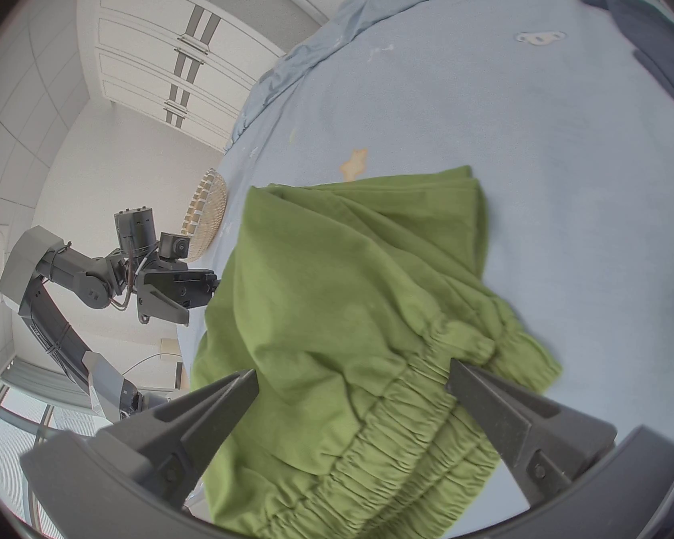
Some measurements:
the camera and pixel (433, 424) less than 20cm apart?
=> yes
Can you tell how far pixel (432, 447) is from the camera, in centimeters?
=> 7.2
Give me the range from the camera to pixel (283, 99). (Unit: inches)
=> 19.8
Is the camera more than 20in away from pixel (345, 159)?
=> no
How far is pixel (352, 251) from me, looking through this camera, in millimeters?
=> 106
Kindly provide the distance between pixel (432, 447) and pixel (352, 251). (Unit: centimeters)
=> 10.4
